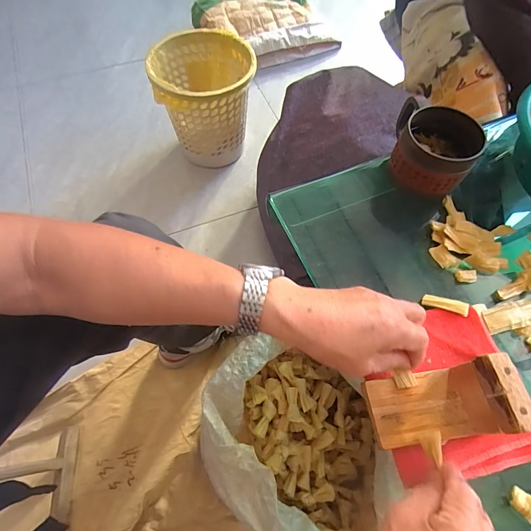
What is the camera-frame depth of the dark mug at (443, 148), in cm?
43.9
